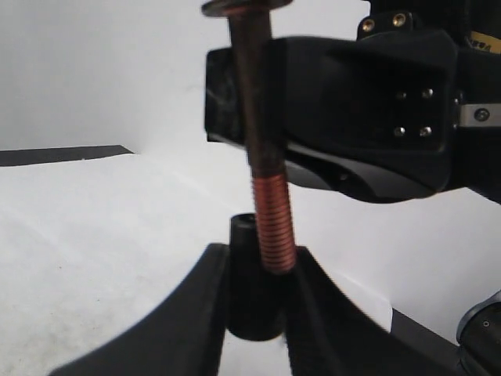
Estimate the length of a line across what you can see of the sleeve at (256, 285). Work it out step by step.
True size ≈ 2.7 cm
Edge pixels: (256, 341), (257, 240)
Size in the image = √((257 − 256)² + (341 − 240)²) = 101 px
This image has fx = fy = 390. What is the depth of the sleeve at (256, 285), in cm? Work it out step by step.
Depth = focal length × true size / size in the image = 390 × 2.7 / 101 = 10.4 cm
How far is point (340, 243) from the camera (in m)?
0.726
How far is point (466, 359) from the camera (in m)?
0.391
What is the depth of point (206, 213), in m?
0.717
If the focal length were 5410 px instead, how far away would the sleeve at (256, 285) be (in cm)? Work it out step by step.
Depth = focal length × true size / size in the image = 5410 × 2.7 / 101 = 144.6 cm
